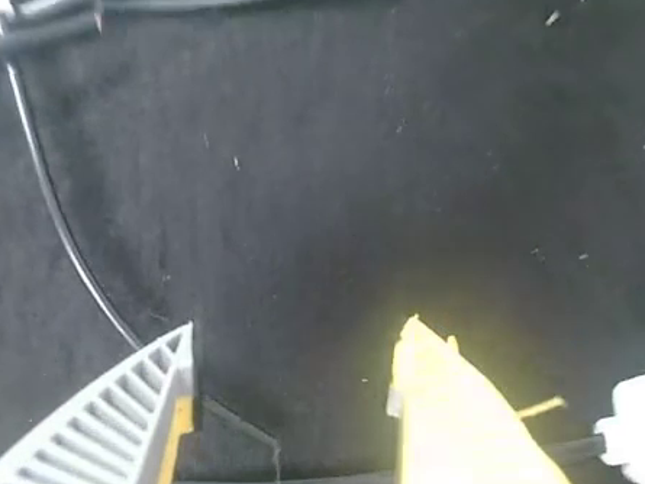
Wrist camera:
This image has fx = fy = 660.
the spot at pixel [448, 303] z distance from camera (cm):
17.8
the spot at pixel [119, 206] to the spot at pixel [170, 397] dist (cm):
8.1
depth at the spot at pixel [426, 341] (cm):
11.0
